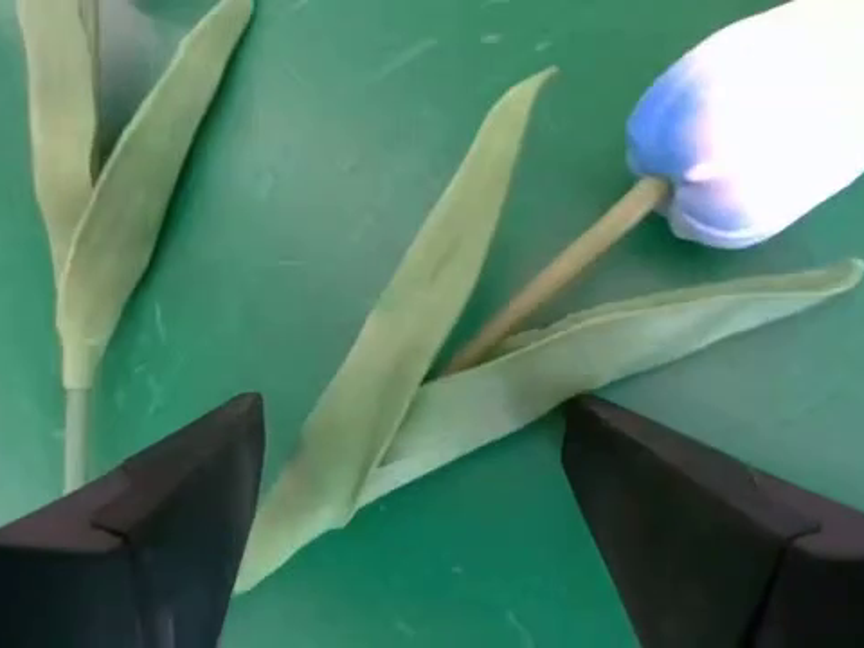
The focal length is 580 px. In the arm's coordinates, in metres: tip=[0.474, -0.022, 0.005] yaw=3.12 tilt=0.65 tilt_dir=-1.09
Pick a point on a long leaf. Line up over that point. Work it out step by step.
Long leaf: pixel (116, 236)
Spot straight below the gripper: (415, 421)
Error right in the picture ≈ -0.056 m
Error up in the picture ≈ 0.036 m
Picture right, in the arm's axes = (cos(yaw), sin(yaw)) = (cos(3.12), sin(3.12)) = (-1.000, 0.022)
Picture up, in the arm's axes = (-sin(yaw), cos(yaw)) = (-0.022, -1.000)
Move = error right × picture right + error up × picture up = -0.056 × (-1.000, 0.022) + 0.036 × (-0.022, -1.000) = (0.055, -0.037) m
Goal = tip + move = (0.474, -0.022) + (0.055, -0.037) = (0.529, -0.059) m
Length of the move = √(0.055² + (-0.037)²) = 0.066 m
Lined up to begin with (within 0.02 m)? 0.066 ≥ 0.02, so no
